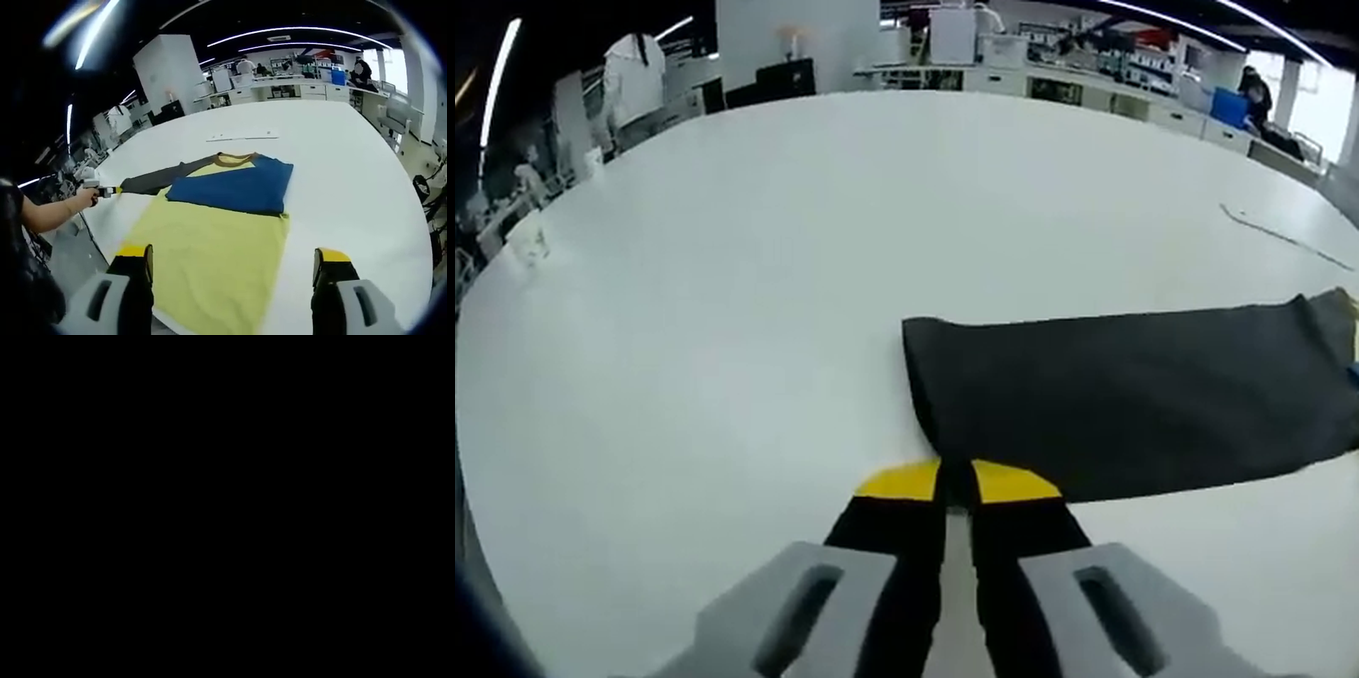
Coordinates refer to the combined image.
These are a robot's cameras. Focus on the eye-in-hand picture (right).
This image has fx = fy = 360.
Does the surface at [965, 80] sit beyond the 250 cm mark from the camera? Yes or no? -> No.
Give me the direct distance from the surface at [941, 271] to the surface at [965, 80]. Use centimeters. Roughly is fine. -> I get 212 cm.
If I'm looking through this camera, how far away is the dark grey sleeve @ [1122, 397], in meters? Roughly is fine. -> Roughly 0.14 m.
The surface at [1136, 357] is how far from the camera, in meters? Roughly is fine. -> About 0.15 m.
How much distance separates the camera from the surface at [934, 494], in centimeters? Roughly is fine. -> 9 cm, roughly.
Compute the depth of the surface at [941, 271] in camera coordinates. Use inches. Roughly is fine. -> 9 in.
